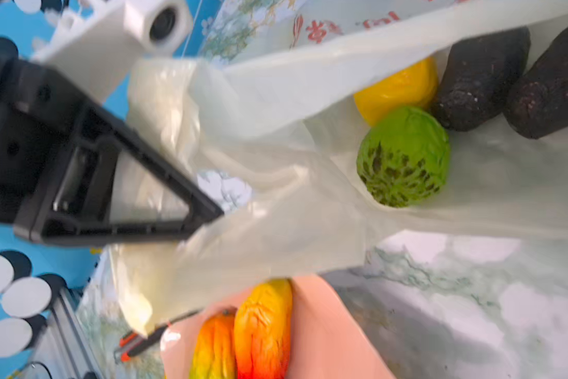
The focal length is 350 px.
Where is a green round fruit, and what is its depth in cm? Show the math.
Location: (403, 156)
Edges: (375, 126), (435, 192)
Span in the image = √((435 − 375)² + (192 − 126)²) = 89 px
True span ≈ 6.3 cm
Depth = focal length × true span / span in the image = 350 × 6.3 / 89 = 24.8 cm
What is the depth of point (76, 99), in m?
0.153
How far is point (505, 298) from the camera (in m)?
0.236
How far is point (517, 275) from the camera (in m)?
0.236
